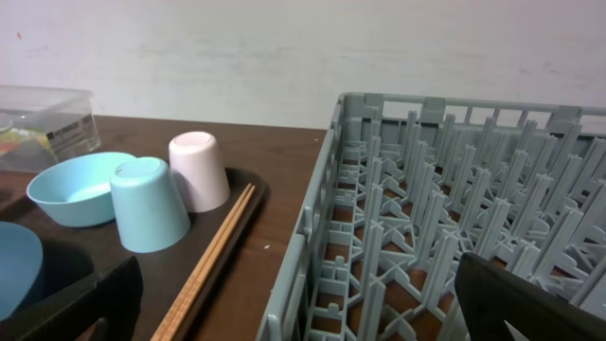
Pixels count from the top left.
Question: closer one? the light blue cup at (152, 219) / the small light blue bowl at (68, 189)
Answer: That would be the light blue cup.

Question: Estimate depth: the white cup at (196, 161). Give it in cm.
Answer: The depth is 35.7 centimetres.

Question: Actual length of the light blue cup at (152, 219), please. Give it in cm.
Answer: I make the light blue cup at (152, 219) about 10.0 centimetres.

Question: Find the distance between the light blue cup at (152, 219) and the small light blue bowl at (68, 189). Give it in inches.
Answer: roughly 7.2 inches

